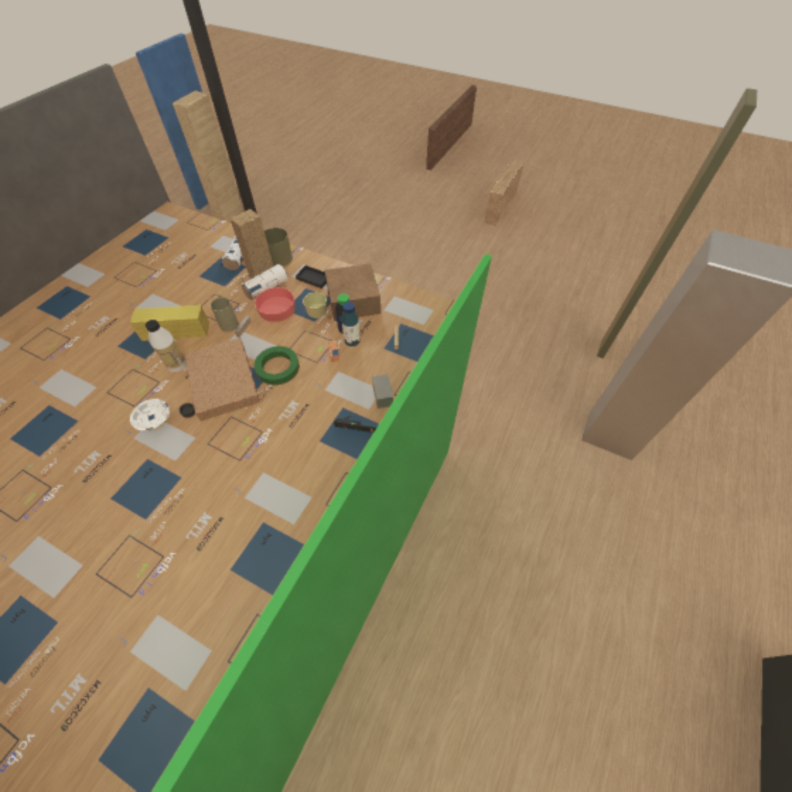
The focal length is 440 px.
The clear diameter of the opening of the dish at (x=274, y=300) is 4.3 inches.
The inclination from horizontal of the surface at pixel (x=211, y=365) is 0 deg.
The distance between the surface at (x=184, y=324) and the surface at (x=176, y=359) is 4.5 inches.
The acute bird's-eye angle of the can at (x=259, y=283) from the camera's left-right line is 43 deg.
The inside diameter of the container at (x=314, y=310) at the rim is 2.5 inches.
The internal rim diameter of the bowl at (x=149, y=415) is 3.1 inches.
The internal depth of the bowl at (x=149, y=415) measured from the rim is 1.0 inches.
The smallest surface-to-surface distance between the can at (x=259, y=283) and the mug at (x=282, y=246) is 1.5 inches.
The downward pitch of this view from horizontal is 55 deg.
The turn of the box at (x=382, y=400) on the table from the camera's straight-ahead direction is 12 deg.
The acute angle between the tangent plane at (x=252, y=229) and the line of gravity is 1 deg.
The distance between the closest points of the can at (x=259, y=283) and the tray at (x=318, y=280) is 0.9 inches.
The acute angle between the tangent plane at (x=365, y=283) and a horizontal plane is 0 deg.
